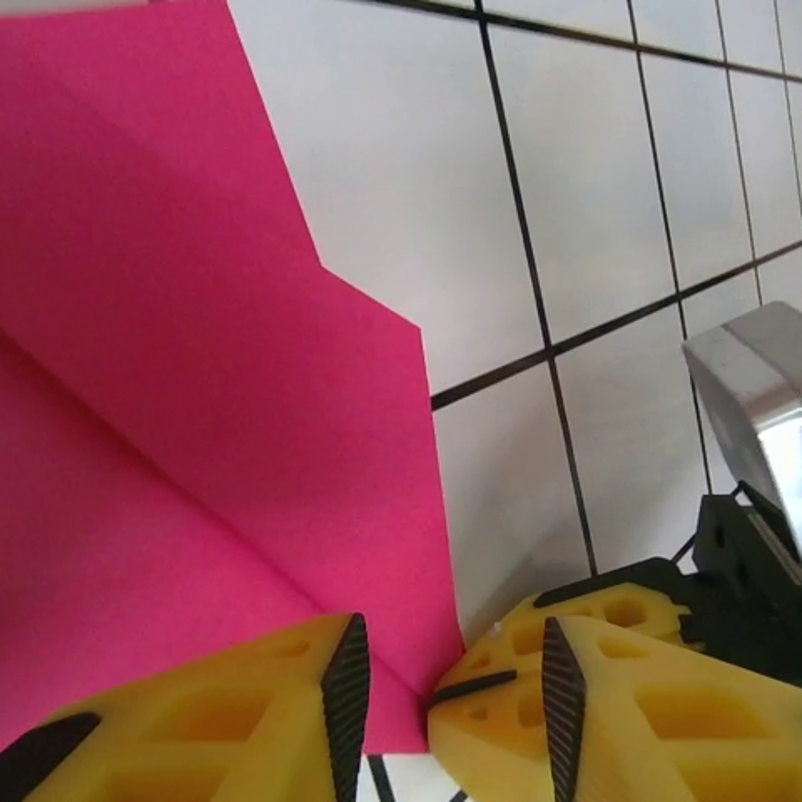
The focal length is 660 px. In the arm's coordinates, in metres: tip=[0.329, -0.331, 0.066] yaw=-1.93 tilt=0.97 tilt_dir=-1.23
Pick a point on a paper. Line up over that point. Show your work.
Paper: at (236, 466)
Going straight down, the gripper lands at: (252, 596)
Gap right in the picture ≈ -0.005 m
Gap up in the picture ≈ 0.026 m
Picture right, in the arm's axes = (cos(yaw), sin(yaw)) = (cos(-1.93), sin(-1.93)) = (-0.352, -0.936)
Picture up, in the arm's axes = (-sin(yaw), cos(yaw)) = (0.936, -0.352)
Move = gap right × picture right + gap up × picture up = -0.005 × (-0.352, -0.936) + 0.026 × (0.936, -0.352) = (0.026, -0.004) m
Goal = tip + move = (0.329, -0.331) + (0.026, -0.004) = (0.355, -0.335) m
Length of the move = √(0.026² + (-0.004)²) = 0.026 m
Already lined up (within 0.02 m)? 0.026 ≥ 0.02, so no
